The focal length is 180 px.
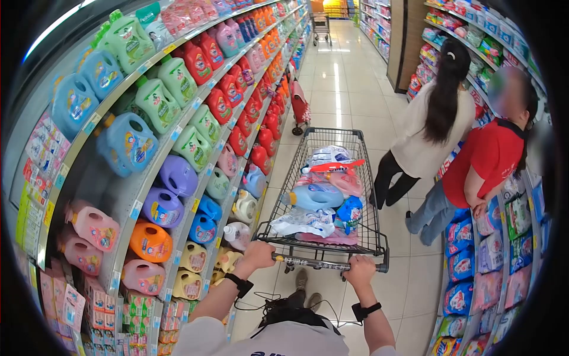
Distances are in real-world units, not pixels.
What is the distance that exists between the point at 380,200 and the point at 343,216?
2.429 ft

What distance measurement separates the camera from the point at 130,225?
1.635 ft

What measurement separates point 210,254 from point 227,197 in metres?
0.427

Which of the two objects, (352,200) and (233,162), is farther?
(233,162)

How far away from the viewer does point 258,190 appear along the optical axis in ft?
5.273

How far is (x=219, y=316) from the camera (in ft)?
1.088

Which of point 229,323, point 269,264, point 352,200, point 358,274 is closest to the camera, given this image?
point 358,274

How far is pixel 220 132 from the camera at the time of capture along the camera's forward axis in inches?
44.54

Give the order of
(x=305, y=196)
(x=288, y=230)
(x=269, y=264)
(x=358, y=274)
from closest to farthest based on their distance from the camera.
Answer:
(x=358, y=274)
(x=269, y=264)
(x=288, y=230)
(x=305, y=196)

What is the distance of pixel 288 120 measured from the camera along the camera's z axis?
2.404 metres

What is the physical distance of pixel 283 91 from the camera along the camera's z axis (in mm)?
2246

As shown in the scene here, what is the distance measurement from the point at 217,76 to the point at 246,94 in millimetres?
427

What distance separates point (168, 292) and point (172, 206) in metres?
0.463

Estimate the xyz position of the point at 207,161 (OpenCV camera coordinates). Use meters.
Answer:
(-0.428, -0.061, 1.007)

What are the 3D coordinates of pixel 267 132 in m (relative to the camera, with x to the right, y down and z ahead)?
(-0.124, -0.377, 1.733)

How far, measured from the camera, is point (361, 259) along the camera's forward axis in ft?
1.614

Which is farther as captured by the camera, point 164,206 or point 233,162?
point 233,162

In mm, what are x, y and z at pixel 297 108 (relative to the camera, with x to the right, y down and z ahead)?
(180, -664, 1835)

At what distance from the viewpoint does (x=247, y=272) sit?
0.490 m

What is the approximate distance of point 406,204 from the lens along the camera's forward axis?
148.6 cm

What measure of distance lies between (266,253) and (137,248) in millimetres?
558

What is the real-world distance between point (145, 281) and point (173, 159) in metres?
0.621

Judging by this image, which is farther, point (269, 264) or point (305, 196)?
point (305, 196)
